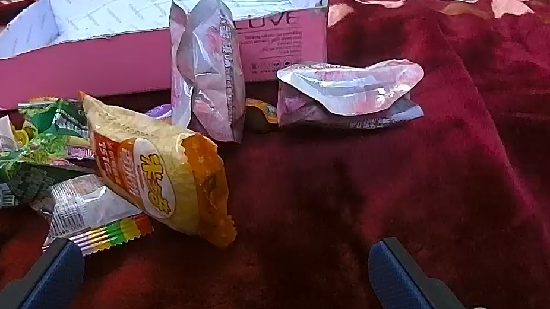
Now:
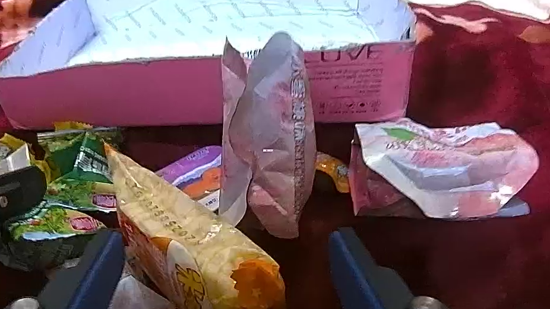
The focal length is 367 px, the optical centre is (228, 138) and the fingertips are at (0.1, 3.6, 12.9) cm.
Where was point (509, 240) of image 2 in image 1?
[414, 142]
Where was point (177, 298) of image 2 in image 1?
[142, 192]
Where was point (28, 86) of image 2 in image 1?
[7, 68]
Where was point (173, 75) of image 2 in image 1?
[133, 46]
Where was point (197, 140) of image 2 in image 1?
[153, 103]
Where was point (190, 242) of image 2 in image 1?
[150, 137]
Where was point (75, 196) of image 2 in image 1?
[52, 148]
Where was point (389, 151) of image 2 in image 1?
[297, 70]
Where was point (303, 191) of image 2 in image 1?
[235, 108]
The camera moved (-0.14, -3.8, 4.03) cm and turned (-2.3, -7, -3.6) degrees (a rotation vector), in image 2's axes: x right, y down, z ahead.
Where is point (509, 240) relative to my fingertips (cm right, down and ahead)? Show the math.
In image 1: (414, 142)
Lens distortion: too large to triangulate
Depth by eye ≈ 11.0 cm
Right of the camera ≈ 11.3 cm
Down from the camera ≈ 4.1 cm
Offset = (right, down, depth) - fingertips = (11.3, 4.1, 11.0) - (0.1, 3.6, 12.9) = (11.2, 0.5, -1.9) cm
Between the fingers? no
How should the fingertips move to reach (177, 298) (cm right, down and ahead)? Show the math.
In image 1: (142, 192)
Lens distortion: significant, but it mostly cancels in the depth
Without the rotation = (142, 192) rotated by (2.3, 7, 3.6) degrees = (186, 172)
Parallax in y = 172 - 298 = -126 px
Pixels from centre = 172 - 138 = 34 px
Depth = (focal length * move down - pixels from centre * move ahead) / parallax = (367 * (-3.8) - 34 * 4.03) / (-126) = (-1394.6 - 137.02) / (-126) = -1531.62 / (-126) = 12.2 cm
Right of the camera ≈ -1.8 cm
Down from the camera ≈ 5.7 cm
Offset = (right, down, depth) - fingertips = (-1.8, 5.7, 12.2) - (0.1, 3.6, 12.9) = (-1.9, 2.1, -0.7) cm
Between the fingers? maybe
